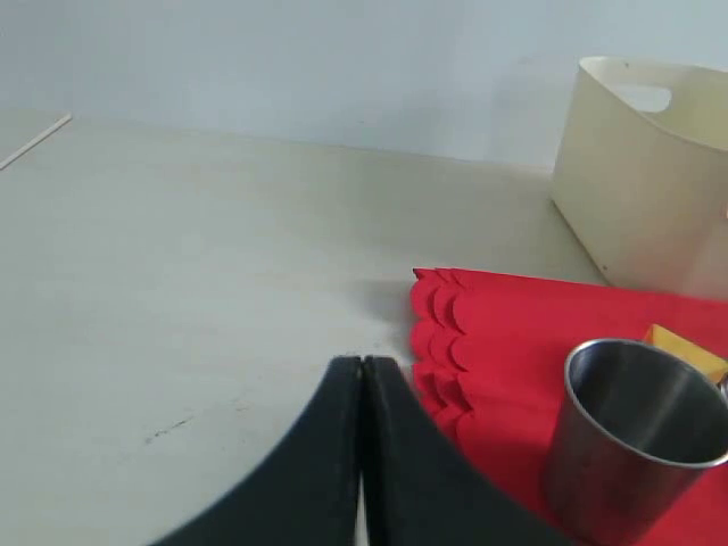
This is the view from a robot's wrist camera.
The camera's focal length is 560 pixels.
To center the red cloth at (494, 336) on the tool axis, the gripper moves 0.086 m to the right and 0.113 m down.
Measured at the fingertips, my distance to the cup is 0.204 m.
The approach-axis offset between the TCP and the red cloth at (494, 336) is 0.225 m.
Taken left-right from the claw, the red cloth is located 0.086 m to the right.
